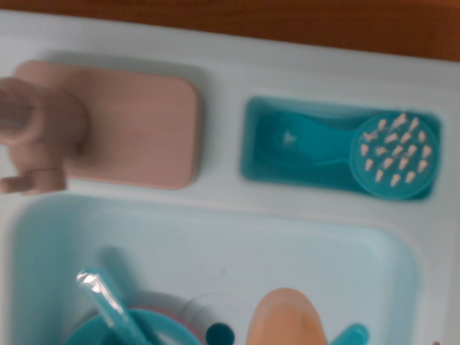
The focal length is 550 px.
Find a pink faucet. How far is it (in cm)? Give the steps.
Position in the image: (40, 121)
Opposite edges: (45, 87), (45, 192)
Span in pixels = 192 − 87 = 105 px
Actual span ≈ 4.0 cm
Distance = focal length × actual span / span in pixels = 550 × 4.0 / 105 = 21.0 cm
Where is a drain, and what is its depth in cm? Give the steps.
Position in the image: (220, 338)
Opposite edges: (205, 336), (234, 336)
Span in pixels = 234 − 205 = 29 px
Actual span ≈ 1.7 cm
Distance = focal length × actual span / span in pixels = 550 × 1.7 / 29 = 32.2 cm
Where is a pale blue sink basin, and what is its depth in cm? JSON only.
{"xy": [296, 260], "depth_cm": 32.7}
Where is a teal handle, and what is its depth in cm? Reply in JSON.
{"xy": [350, 343], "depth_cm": 32.6}
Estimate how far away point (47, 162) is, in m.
0.214
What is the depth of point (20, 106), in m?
0.195
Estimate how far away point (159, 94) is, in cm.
24.1
